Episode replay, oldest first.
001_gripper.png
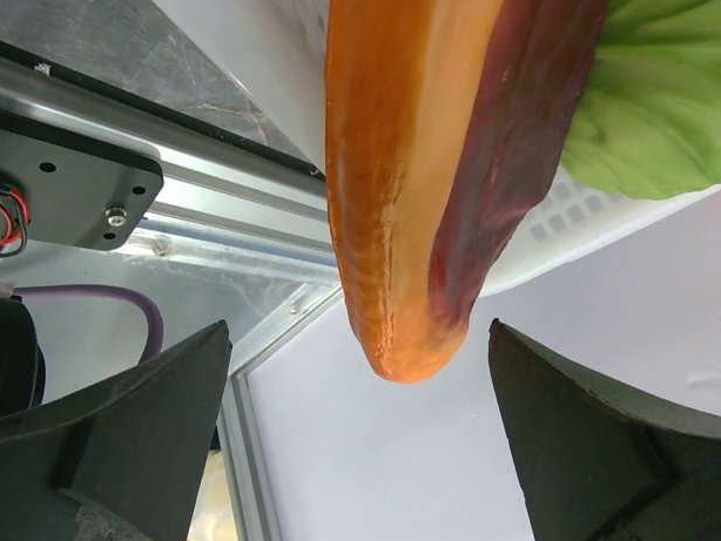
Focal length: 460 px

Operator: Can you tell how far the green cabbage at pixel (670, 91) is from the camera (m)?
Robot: 0.115
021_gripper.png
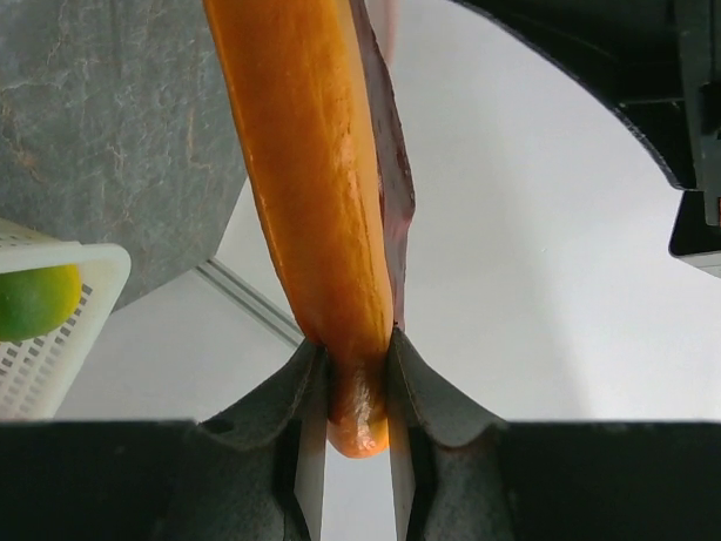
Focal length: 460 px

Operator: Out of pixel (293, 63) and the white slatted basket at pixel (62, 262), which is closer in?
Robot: pixel (293, 63)
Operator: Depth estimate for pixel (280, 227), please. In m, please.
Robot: 0.105
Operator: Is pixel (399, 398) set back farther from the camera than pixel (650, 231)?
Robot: no
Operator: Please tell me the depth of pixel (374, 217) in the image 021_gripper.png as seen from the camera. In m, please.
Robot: 0.108
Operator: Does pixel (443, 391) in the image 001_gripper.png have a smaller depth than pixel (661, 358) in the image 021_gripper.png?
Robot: yes
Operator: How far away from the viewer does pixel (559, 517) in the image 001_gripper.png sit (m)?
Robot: 0.096
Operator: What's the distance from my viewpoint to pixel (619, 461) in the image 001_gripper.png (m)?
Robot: 0.073
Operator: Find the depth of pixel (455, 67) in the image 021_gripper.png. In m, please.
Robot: 0.522
